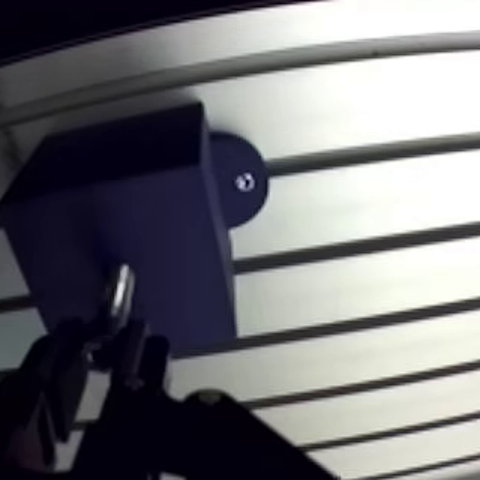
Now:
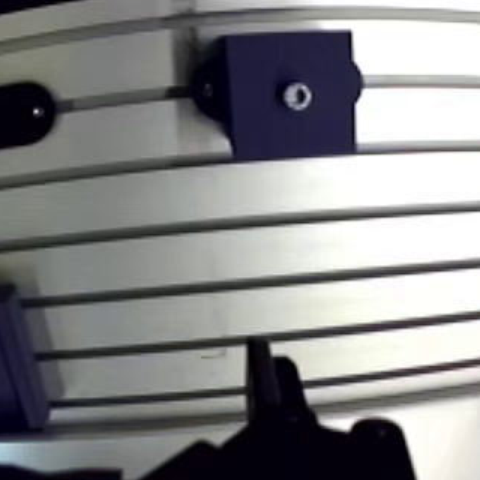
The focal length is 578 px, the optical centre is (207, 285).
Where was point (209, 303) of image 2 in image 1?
hidden
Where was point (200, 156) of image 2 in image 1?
hidden
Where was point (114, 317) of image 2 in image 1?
hidden
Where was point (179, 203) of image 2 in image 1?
hidden
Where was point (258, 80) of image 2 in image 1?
[65, 259]
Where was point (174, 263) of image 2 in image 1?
hidden
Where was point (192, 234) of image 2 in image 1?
hidden
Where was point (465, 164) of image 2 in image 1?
[444, 257]
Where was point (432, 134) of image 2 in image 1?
[392, 226]
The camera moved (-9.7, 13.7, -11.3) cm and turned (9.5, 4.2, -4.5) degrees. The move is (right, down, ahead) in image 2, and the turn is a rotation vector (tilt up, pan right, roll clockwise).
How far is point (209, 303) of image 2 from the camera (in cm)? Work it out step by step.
Match in image 1: hidden, so can't triangulate
Depth by eye ≈ 45.3 cm
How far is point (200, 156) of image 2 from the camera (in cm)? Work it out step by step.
Match in image 1: hidden, so can't triangulate
Depth by eye ≈ 40.9 cm
